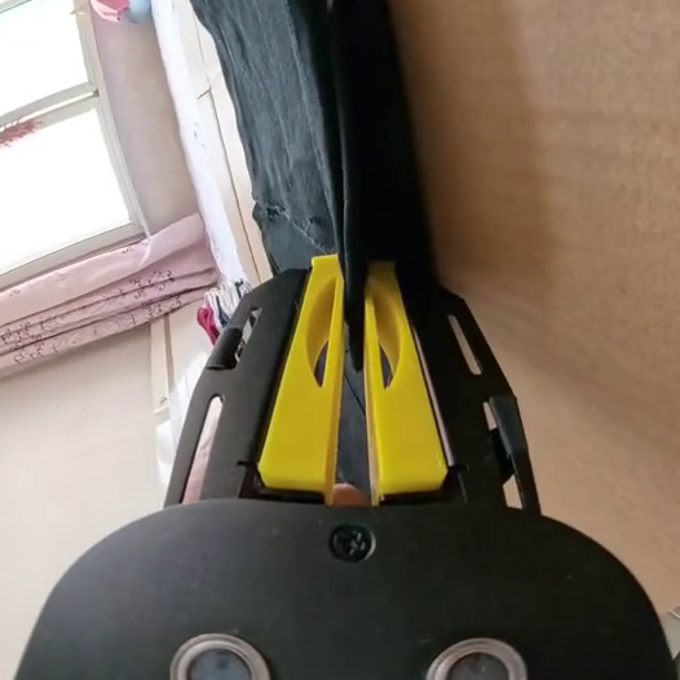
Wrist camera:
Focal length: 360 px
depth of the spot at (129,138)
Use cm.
The depth is 261.7 centimetres.
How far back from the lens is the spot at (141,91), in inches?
Looks like 94.6 inches.
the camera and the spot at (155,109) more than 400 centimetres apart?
no
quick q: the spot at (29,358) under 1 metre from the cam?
no
